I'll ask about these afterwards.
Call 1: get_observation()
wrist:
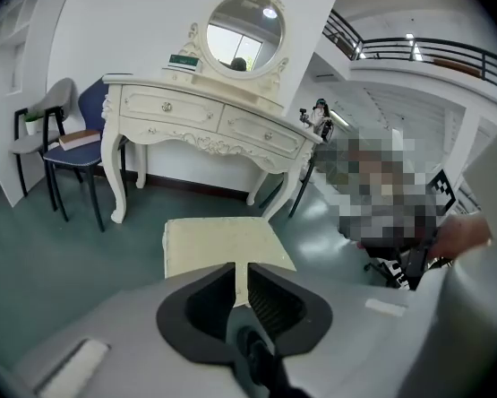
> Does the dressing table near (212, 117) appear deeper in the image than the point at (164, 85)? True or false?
true
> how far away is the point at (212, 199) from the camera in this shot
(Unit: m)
Maybe 1.127 meters.
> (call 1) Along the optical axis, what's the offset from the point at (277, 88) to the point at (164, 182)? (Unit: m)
0.242 meters farther.
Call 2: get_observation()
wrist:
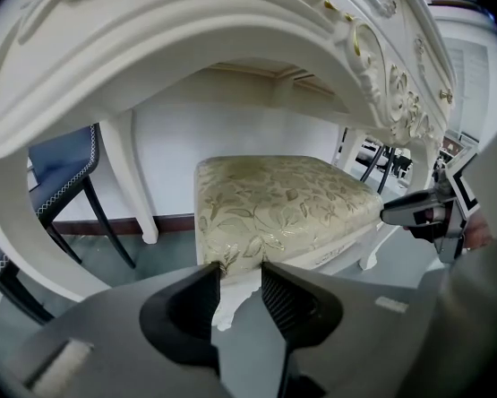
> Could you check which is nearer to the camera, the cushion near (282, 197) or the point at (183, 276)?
I'd say the point at (183, 276).
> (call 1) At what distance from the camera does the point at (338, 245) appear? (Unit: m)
Somewhere near 1.349 meters.
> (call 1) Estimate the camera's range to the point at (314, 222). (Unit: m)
Its depth is about 1.525 meters.
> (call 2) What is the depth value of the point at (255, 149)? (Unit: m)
The camera is 0.499 meters from the point at (255, 149).
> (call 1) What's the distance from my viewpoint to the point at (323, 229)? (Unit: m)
Its depth is about 1.481 meters.
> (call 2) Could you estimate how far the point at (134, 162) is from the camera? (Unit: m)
0.338 meters or so.
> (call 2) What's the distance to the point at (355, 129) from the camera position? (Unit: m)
Maybe 0.485 meters.
